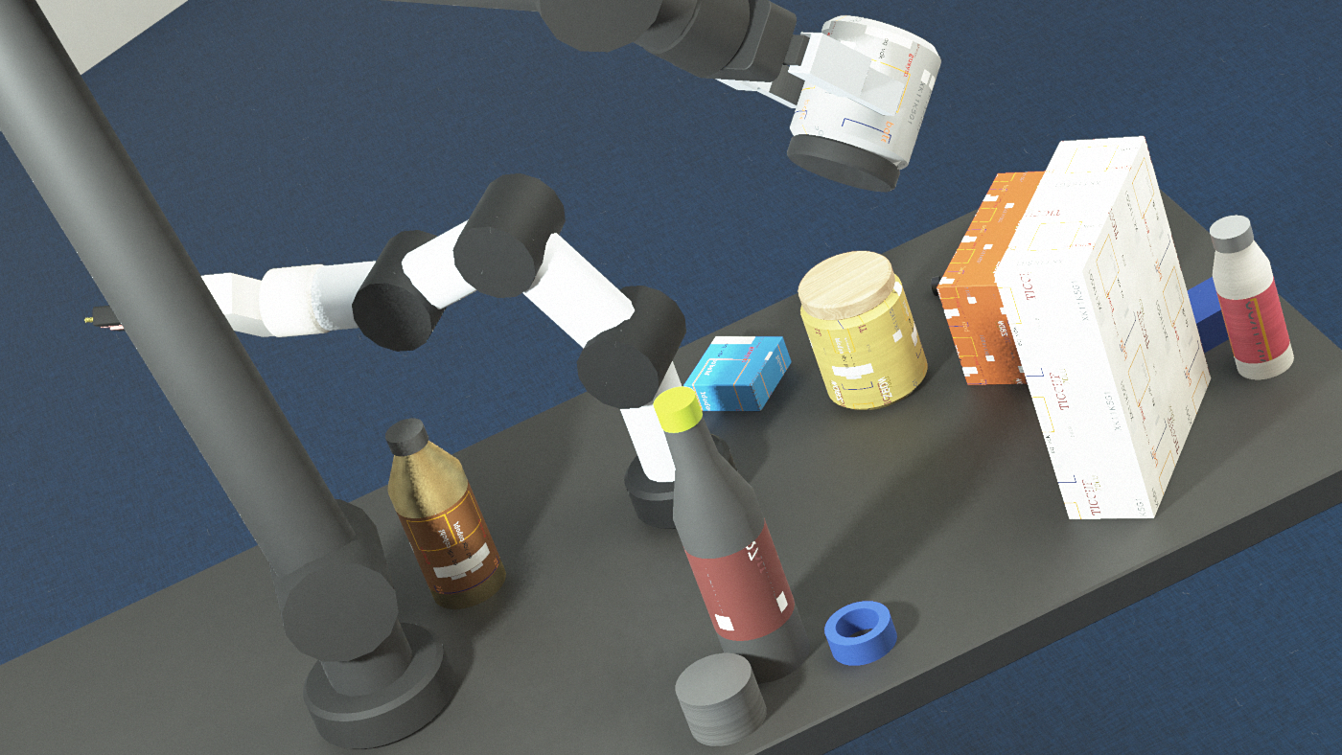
Out of the cylinder at (721, 699) and pixel (329, 386), the one further from the camera is pixel (329, 386).
The distance from the camera to the box at (739, 373) is 9.4 feet.
From the viewpoint of this photo, the bottle at (1249, 301) is 8.7 feet away.
The camera is separated from pixel (188, 722) by 9.0 feet.
The vector from the bottle at (1249, 301) to pixel (188, 722) has a length of 2.8 feet.
From the camera's viewpoint, the closer of pixel (350, 488) and pixel (446, 574) is pixel (446, 574).
